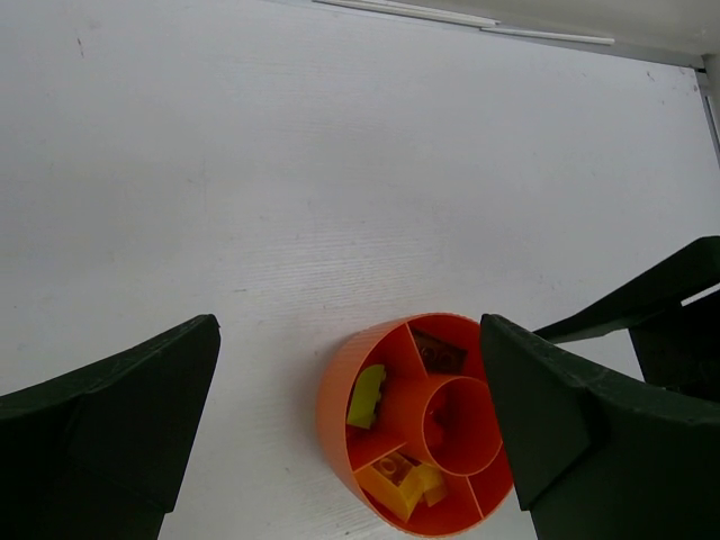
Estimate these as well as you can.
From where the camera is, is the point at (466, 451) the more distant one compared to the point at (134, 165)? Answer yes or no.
No
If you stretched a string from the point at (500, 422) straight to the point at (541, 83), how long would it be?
Around 20.3 inches
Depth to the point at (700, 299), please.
Around 9.1 inches
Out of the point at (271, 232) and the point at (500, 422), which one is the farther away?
The point at (271, 232)
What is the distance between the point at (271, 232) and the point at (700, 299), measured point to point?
Around 11.8 inches
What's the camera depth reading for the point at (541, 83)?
Around 20.9 inches
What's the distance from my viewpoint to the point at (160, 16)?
Around 14.6 inches
